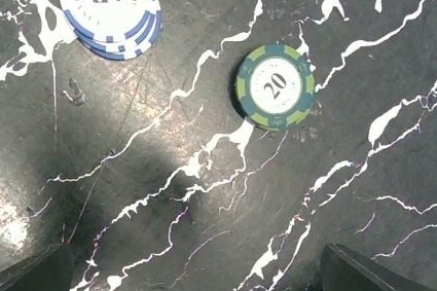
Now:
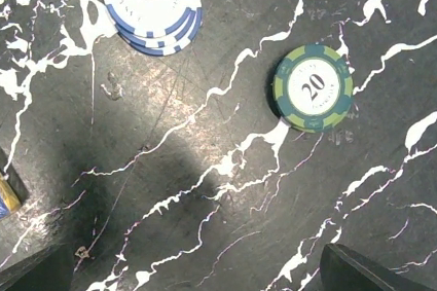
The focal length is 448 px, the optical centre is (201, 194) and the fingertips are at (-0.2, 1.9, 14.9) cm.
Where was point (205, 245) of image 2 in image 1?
[175, 246]
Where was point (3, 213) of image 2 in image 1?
out of view
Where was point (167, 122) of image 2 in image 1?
[131, 126]
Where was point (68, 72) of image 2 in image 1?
[28, 79]
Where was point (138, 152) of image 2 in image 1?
[103, 157]
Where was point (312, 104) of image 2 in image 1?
[275, 102]
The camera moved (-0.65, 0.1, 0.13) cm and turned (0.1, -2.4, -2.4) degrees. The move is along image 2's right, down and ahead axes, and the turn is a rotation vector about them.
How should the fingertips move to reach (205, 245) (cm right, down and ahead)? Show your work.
In image 1: (175, 246)
Lens distortion: small
With the camera's turn undone = (175, 246) rotated by (-0.1, 2.4, 2.4) degrees = (192, 246)
Parallax in x = 192 - 205 = -13 px
Pixels from centre = 192 - 201 = -9 px
Depth = (focal length * move right - pixels from centre * move ahead) / parallax = (448 * (-0.65) - (-9) * 0.13) / (-13) = (-291.2 - (-1.17)) / (-13) = -290.03 / (-13) = 22.3 cm
Right of the camera = (x - centre x) * depth / focal length = (205 - 201) * 22.3 / 448 = 0.2 cm
Down from the camera = (y - centre y) * depth / focal length = (245 - 194) * 22.3 / 448 = 2.5 cm
Offset = (right, down, depth) - fingertips = (0.2, 2.5, 22.3) - (-0.2, 1.9, 14.9) = (0.4, 0.6, 7.4) cm
If I closed now, would that point be between the fingertips? no
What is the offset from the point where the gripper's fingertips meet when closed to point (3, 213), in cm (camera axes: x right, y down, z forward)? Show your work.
In image 1: out of view, so can't triangulate
Estimated depth: about 18.7 cm
Right of the camera = (x - centre x) * depth / focal length = (3 - 201) * 18.7 / 448 = -8.3 cm
Down from the camera = (y - centre y) * depth / focal length = (213 - 194) * 18.7 / 448 = 0.8 cm
Offset = (right, down, depth) - fingertips = (-8.3, 0.8, 18.7) - (-0.2, 1.9, 14.9) = (-8.1, -1.1, 3.8) cm
If I closed now, would that point be between the fingertips? no
